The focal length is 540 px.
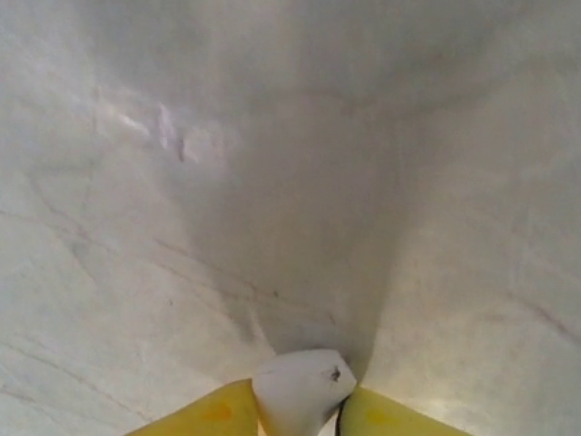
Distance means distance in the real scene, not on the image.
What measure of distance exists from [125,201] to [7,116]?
20mm

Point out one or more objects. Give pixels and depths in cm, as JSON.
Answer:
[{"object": "white earbud", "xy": [299, 397], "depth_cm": 8.5}, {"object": "marble table", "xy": [270, 93], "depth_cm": 6.7}]

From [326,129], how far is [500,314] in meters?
0.038

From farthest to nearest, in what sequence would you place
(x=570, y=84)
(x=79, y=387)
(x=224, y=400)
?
(x=79, y=387) → (x=224, y=400) → (x=570, y=84)

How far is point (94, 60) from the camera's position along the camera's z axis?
0.228ft

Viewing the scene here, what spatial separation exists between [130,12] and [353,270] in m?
0.046

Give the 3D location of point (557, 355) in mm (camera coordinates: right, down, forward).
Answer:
(40, 21, 80)

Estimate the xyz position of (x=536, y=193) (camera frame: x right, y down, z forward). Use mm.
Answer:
(31, -3, 68)

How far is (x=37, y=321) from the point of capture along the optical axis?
0.099 meters

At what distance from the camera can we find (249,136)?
71 millimetres

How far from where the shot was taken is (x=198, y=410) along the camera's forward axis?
8.0cm

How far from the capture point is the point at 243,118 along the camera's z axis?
0.070 meters

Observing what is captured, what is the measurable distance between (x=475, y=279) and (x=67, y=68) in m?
0.063

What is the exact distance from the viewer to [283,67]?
0.214 feet

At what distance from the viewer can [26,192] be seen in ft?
0.272

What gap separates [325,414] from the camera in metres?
0.086

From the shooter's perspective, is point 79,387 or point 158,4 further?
point 79,387

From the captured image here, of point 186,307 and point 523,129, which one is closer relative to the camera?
point 523,129
